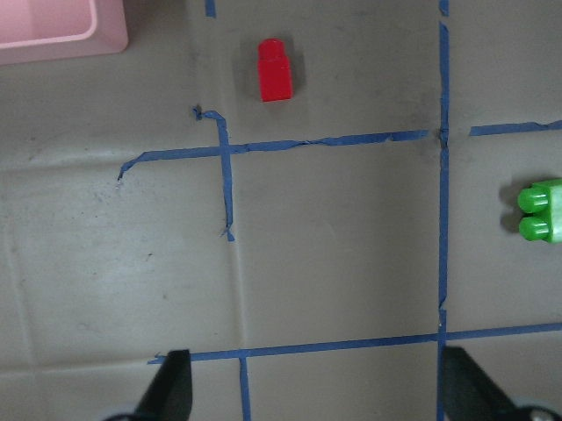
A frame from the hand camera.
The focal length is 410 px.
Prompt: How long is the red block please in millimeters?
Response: 61 mm

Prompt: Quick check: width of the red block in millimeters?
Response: 31 mm

